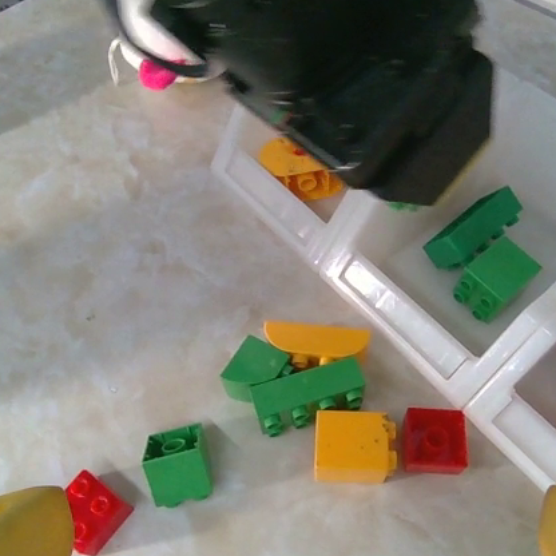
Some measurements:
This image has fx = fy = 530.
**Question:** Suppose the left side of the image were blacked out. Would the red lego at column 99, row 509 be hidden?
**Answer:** Yes

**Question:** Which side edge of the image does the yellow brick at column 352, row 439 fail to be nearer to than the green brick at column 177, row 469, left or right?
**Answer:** Left

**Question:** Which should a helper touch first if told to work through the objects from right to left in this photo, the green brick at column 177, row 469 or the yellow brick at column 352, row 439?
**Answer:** The yellow brick

